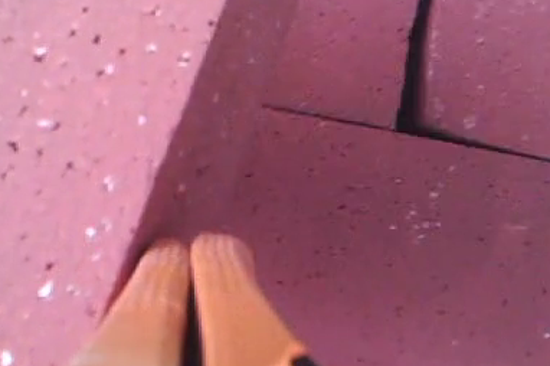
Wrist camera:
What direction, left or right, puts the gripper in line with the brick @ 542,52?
right
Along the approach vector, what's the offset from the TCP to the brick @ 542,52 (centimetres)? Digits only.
16.3
